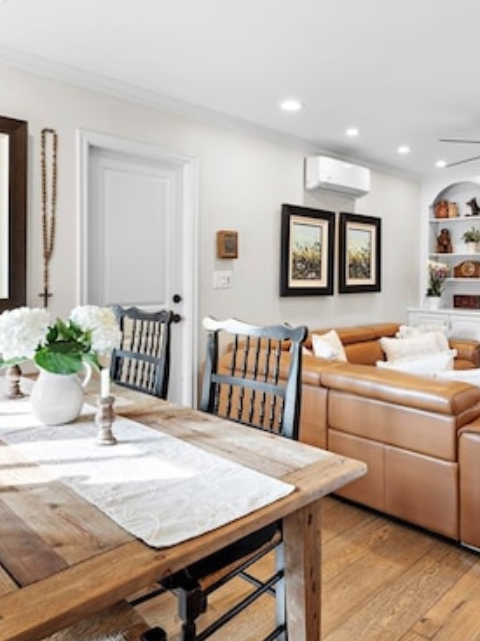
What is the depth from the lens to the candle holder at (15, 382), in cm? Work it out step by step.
Edges: (13, 365), (17, 399)
True size parallel to the image plane ~ 13.8 cm
Size in the image = sqrt((17 - 13)**2 + (399 - 365)**2) = 34 px
Focal length ~ 510 px
Distance = focal length * true size / size in the image = 510 * 13.8 / 34 = 207.0 cm
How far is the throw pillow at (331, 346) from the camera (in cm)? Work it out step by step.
Edges: (311, 348), (345, 348)
True size parallel to the image plane ~ 26.0 cm
Size in the image = 345 - 311 = 34 px
Distance = focal length * true size / size in the image = 510 * 26.0 / 34 = 390.0 cm
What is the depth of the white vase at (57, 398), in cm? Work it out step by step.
Edges: (29, 394), (85, 394)
True size parallel to the image plane ~ 18.1 cm
Size in the image = 85 - 29 = 56 px
Distance = focal length * true size / size in the image = 510 * 18.1 / 56 = 164.8 cm
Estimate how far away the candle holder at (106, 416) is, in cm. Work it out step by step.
Edges: (105, 395), (106, 445)
True size parallel to the image plane ~ 14.9 cm
Size in the image = sqrt((106 - 105)**2 + (445 - 395)**2) = 50 px
Distance = focal length * true size / size in the image = 510 * 14.9 / 50 = 152.0 cm
